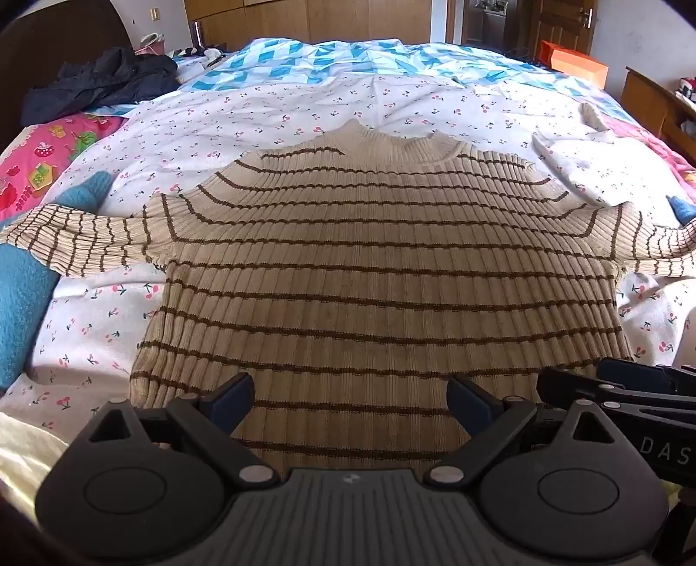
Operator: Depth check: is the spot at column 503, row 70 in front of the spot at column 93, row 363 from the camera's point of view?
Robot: No
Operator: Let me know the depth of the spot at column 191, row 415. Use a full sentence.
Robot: Seen from the camera, the spot at column 191, row 415 lies at a depth of 0.078 m.
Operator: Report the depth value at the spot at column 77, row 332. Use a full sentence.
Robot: The spot at column 77, row 332 is at a depth of 0.203 m.
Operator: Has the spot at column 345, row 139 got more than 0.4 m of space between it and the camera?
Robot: No
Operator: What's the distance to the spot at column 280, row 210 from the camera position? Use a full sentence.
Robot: In camera coordinates, the spot at column 280, row 210 has a depth of 0.280 m.
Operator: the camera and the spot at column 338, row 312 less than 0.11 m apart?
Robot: No
